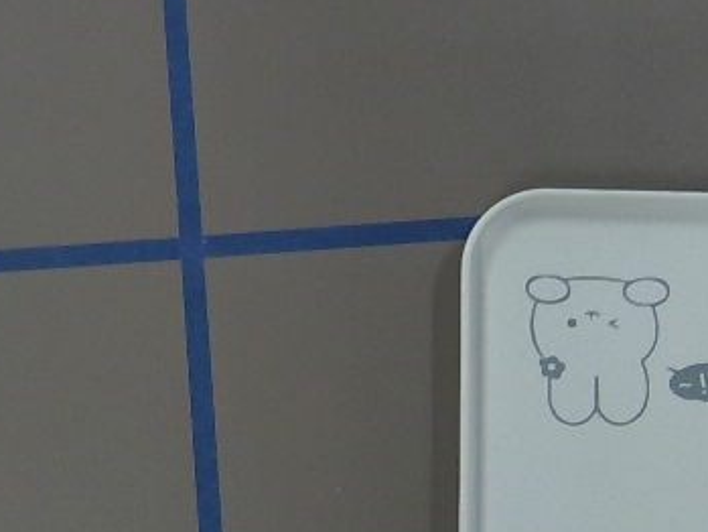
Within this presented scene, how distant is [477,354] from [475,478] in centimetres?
5.1

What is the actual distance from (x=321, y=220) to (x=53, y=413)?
14.1 cm

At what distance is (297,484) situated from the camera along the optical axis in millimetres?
398

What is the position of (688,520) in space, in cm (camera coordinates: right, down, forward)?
(13.8, 10.6, 40.7)

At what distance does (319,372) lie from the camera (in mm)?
402

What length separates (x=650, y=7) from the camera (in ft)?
1.39

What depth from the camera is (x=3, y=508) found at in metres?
0.39

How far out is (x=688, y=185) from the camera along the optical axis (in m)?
0.42

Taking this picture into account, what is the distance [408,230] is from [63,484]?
0.18 metres

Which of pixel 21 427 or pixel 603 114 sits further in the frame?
pixel 603 114

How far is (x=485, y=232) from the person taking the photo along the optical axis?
0.40 meters

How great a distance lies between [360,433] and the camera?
40.1 centimetres

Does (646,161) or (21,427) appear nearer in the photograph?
(21,427)

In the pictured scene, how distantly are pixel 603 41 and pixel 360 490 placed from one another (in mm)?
219

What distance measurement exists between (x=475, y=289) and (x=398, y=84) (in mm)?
95

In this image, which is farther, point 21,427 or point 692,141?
point 692,141

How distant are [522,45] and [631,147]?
2.52 inches

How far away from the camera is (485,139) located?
1.358ft

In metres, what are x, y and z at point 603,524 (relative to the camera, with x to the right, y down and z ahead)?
(0.103, 0.108, 0.404)

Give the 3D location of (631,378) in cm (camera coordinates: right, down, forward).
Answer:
(11.6, 4.7, 40.9)

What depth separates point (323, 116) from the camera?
41.0 centimetres
